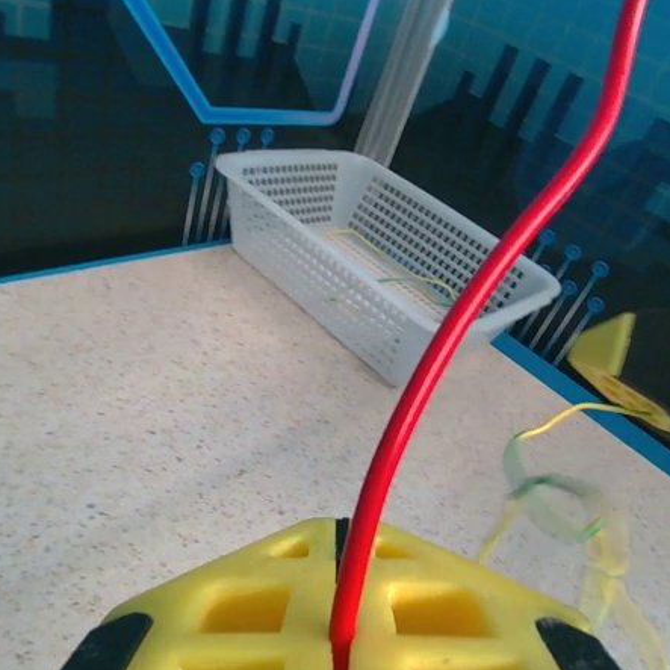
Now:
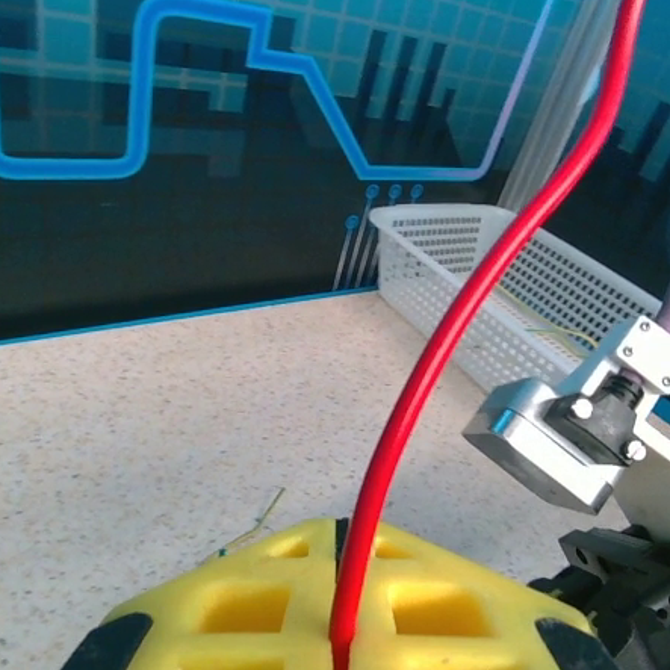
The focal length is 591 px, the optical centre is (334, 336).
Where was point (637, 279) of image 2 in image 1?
[489, 225]
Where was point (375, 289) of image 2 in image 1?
[229, 243]
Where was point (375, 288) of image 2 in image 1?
[229, 241]
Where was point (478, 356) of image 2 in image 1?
[334, 309]
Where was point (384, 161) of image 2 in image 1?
[228, 102]
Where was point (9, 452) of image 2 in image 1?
out of view
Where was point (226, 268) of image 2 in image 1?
[51, 224]
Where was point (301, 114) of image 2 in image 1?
[125, 45]
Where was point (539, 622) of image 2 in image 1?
on the gripper
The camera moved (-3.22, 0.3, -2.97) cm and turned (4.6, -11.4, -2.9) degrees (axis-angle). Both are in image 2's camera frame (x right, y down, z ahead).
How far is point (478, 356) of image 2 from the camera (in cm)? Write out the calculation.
Same point in image 1: (334, 309)
Lens distortion: small
With the camera's turn undone = (334, 309) rotated by (-4.6, 11.4, 2.9) degrees = (453, 360)
Disparity in x = 453 − 478 = -25 px
Pixels from centre = 453 − 334 = 119 px
Depth = (focal length × move right − pixels from centre × move ahead) / disparity = (591 × (-3.22) − 119 × (-2.97)) / (-25) = (-1903.02 − (-353.43)) / (-25) = -1549.59 / (-25) = 62.0 cm
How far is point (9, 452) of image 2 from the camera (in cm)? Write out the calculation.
Same point in image 1: out of view, so can't triangulate
Depth by eye ≈ 42.0 cm
